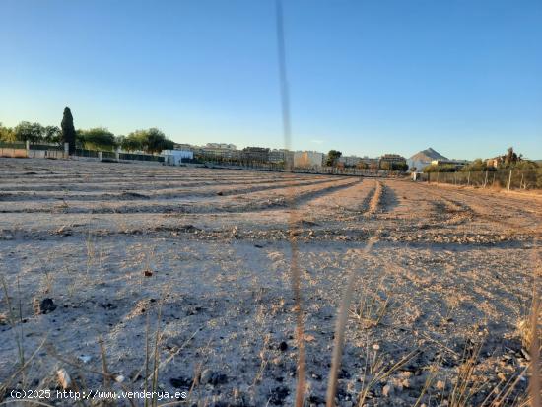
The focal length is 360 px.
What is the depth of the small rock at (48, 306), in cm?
269.3
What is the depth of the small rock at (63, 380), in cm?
184.2
